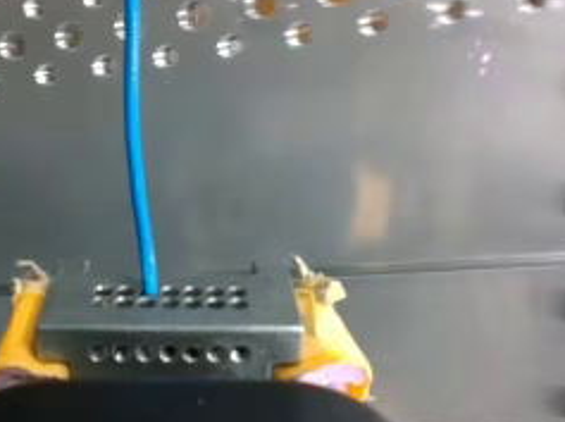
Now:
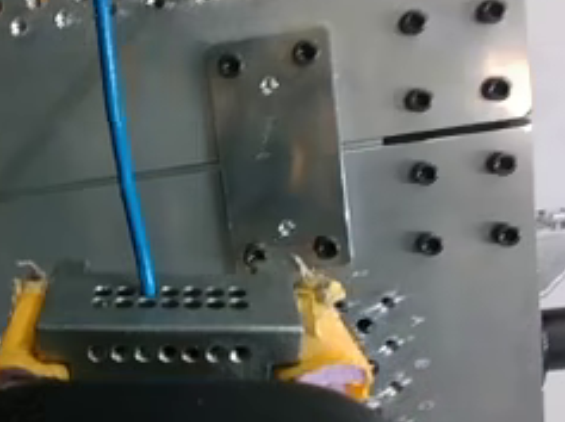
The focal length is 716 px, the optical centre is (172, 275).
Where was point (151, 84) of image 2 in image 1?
out of view
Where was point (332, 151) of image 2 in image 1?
out of view
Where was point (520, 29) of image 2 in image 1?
out of view
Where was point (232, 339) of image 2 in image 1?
moved
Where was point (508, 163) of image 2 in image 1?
out of view
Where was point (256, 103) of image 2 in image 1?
out of view
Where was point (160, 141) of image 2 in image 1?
out of view
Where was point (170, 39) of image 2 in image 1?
out of view
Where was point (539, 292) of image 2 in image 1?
out of view
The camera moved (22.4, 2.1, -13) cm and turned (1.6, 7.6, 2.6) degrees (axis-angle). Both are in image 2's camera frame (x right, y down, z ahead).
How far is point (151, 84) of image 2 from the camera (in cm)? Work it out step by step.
Match in image 1: out of view, so can't triangulate
Depth by eye ≈ 32.8 cm
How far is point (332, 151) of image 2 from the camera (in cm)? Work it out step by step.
Match in image 1: out of view, so can't triangulate
Depth by eye ≈ 31.8 cm
